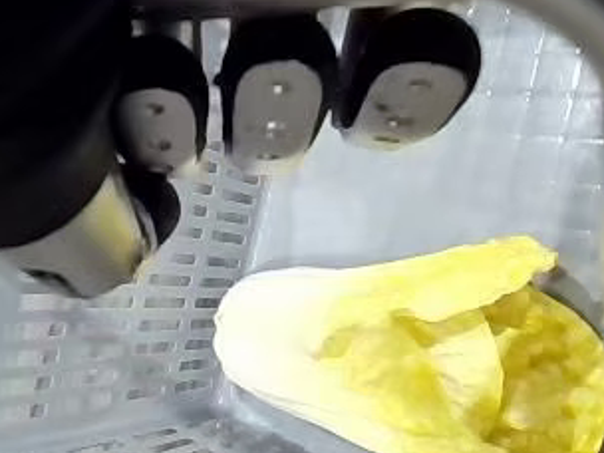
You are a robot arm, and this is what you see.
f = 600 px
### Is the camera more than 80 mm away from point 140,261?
Yes.

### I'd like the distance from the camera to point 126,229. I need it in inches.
3.9 in.

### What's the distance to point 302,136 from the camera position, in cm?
10.4 cm.

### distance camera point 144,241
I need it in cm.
10.7 cm.

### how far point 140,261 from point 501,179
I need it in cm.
28.2 cm.

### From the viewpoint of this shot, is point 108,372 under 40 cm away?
Yes.

